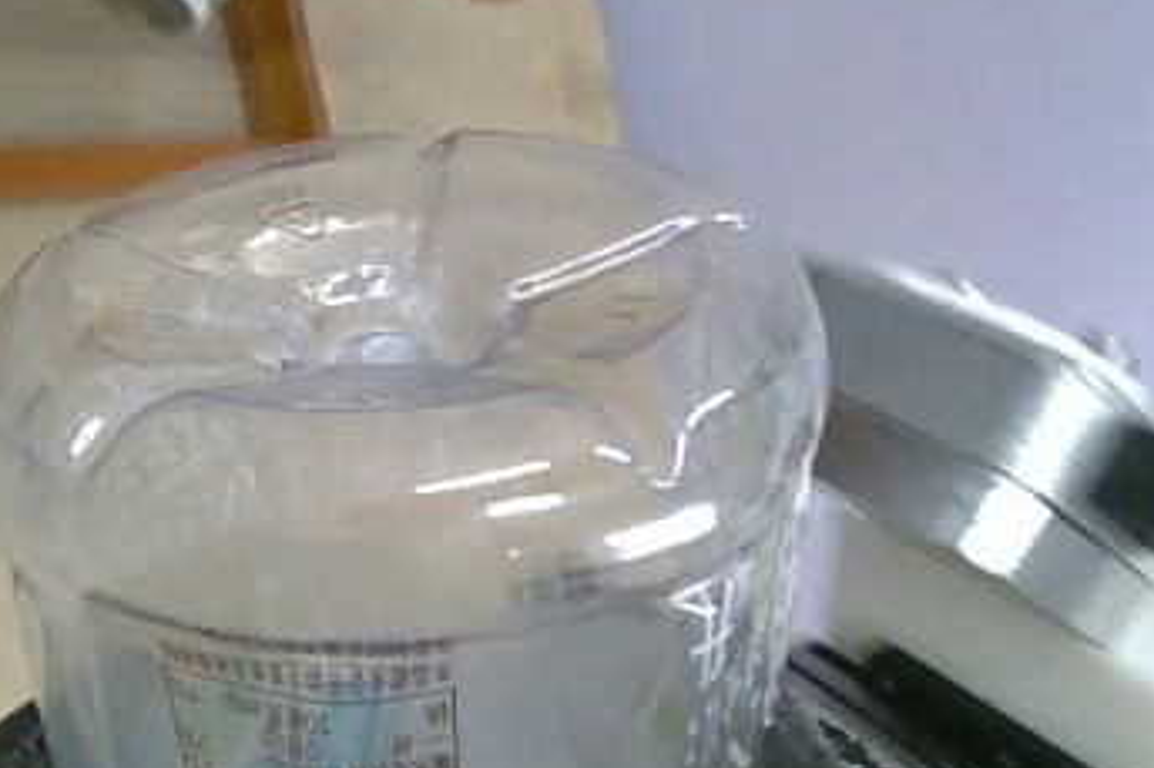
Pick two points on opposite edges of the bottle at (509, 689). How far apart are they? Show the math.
Real size ≈ 6.0 cm
Opposite edges: (45, 689), (776, 689)
Size in pixels = 776 - 45 = 731 px
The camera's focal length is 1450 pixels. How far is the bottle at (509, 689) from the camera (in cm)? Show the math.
Distance from the camera = focal length × real size / size in pixels = 1450 × 6.0 / 731 = 11.9 cm
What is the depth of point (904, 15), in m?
0.80
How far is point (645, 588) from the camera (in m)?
0.11
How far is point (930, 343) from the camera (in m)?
0.15
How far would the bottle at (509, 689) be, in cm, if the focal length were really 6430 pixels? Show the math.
Distance from the camera = focal length × real size / size in pixels = 6430 × 6.0 / 731 = 52.8 cm
